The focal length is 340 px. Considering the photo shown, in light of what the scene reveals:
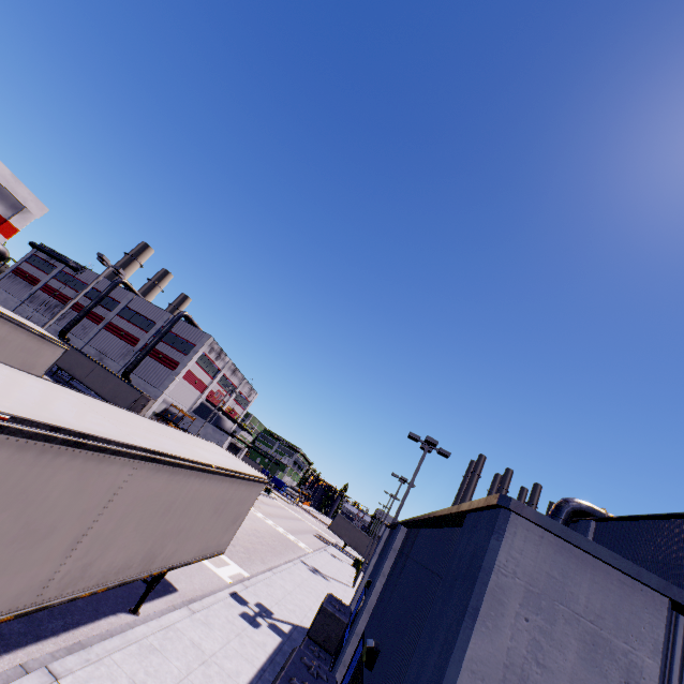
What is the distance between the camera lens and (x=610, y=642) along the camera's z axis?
6.26ft

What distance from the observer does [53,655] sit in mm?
6152

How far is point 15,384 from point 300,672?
6543 millimetres

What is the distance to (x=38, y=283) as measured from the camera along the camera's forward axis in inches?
2267

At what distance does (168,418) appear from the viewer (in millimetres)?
49904

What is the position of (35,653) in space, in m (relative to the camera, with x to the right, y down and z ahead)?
(-5.44, 5.54, 6.08)

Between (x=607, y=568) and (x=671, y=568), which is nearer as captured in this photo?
(x=607, y=568)

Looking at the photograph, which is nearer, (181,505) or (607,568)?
(607,568)

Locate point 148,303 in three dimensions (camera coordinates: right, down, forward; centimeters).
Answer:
(-3049, -590, 5399)

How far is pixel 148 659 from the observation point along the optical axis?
7.14m

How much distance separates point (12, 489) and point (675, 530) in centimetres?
1752

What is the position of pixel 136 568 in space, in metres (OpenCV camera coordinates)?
(-4.54, 5.03, 7.58)

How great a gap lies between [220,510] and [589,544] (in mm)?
10424

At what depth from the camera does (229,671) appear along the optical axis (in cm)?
841

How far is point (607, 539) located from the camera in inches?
571

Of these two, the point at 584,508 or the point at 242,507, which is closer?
the point at 242,507

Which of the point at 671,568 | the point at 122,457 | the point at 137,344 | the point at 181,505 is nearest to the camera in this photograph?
the point at 122,457

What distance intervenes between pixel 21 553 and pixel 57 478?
117cm

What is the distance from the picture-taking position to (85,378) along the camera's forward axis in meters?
39.5

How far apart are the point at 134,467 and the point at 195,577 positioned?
9.76 m

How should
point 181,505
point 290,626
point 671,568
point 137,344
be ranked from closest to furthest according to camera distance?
point 181,505 → point 671,568 → point 290,626 → point 137,344

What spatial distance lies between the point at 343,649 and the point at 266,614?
608 cm

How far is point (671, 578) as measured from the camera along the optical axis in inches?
427
